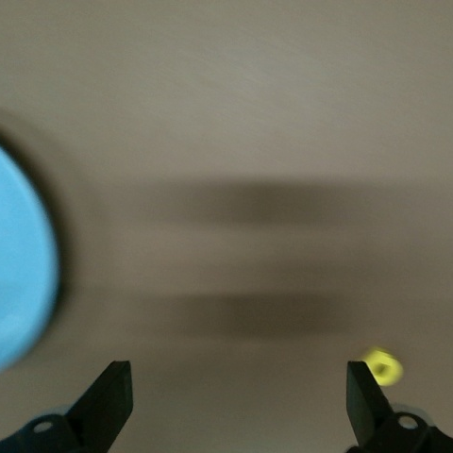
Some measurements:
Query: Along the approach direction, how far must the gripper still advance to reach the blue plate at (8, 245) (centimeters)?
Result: It's 9.3 cm.
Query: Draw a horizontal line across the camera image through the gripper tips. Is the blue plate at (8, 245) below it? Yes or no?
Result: No.
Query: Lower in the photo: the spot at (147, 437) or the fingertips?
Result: In the photo, the spot at (147, 437) appears lower than the fingertips.
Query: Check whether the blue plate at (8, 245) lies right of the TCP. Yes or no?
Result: no
